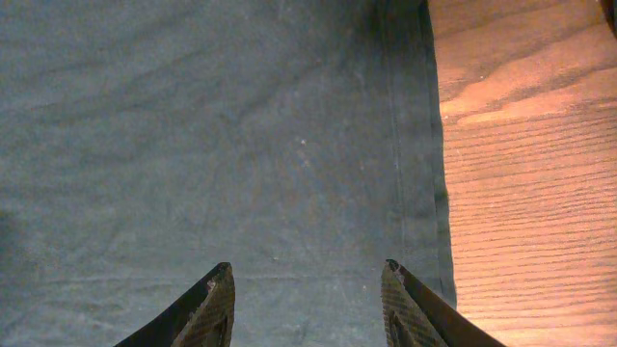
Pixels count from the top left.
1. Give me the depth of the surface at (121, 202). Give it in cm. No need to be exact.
24
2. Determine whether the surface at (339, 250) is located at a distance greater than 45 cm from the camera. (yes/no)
No.
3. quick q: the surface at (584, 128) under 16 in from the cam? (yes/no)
Yes.
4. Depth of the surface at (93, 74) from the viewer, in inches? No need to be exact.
9
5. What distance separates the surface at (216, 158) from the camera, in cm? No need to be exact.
22
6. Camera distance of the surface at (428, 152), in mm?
202
